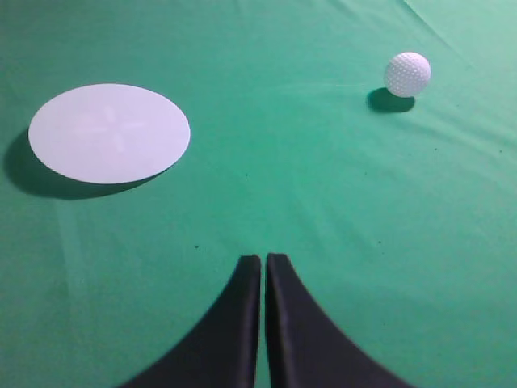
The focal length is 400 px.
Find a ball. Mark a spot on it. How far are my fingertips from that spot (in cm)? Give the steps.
Where the fingertips would meet: at (265, 285), depth ≈ 12.0 cm
Ball: at (408, 72), depth ≈ 34.9 cm
Forward = object depth - fingertip depth = 34.9 - 12.0 = 22.9 cm
Right of the fingertips ≈ 12.8 cm
Down from the fingertips ≈ -12.6 cm
Straight-line distance = √(forward² + right² + down²) = √(22.9² + 12.8² + (-12.6)²) = 29.1 cm
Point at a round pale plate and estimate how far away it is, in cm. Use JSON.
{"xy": [107, 133], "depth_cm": 31.4}
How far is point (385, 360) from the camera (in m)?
0.207
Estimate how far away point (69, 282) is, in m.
0.232
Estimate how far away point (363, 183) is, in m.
0.296
